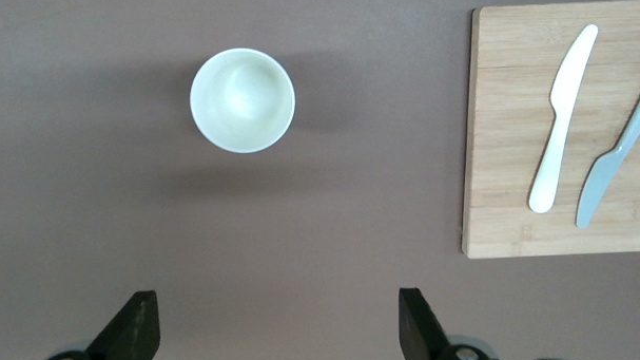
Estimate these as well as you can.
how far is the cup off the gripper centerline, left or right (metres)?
Relative to the jaws, the side-to-side position of the cup is 0.044 m to the left.
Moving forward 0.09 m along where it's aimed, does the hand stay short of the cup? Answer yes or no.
Yes.
